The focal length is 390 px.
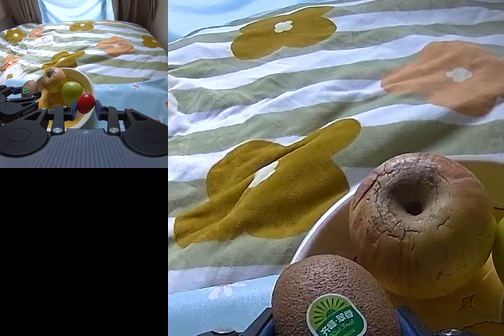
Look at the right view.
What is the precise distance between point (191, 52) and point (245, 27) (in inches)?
6.37

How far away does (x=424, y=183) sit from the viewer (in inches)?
6.88

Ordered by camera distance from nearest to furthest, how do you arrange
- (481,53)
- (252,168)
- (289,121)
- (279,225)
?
(279,225) → (252,168) → (289,121) → (481,53)

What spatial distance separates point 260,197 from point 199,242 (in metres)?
0.101

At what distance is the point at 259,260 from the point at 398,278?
307mm

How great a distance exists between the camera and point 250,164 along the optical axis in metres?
0.594

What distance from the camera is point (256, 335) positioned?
0.109m

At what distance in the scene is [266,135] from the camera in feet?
2.131

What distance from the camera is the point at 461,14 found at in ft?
2.976

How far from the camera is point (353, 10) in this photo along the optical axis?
95.4 cm

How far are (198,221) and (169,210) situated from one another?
0.231ft

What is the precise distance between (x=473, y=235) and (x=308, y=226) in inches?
12.96

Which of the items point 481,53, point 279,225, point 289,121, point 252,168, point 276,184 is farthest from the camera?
point 481,53

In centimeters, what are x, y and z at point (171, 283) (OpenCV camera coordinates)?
(-20.5, 13.7, 43.5)

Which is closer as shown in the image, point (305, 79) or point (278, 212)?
point (278, 212)

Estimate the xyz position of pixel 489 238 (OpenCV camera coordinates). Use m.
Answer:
(0.071, 0.031, 0.168)

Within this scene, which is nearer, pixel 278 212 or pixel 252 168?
pixel 278 212

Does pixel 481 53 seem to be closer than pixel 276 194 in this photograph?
No

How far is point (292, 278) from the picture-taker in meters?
0.133

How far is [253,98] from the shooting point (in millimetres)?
743

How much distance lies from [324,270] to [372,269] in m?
0.046

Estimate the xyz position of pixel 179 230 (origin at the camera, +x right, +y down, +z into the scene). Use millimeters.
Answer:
(-223, 83, 515)

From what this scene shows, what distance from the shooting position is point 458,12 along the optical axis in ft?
3.010
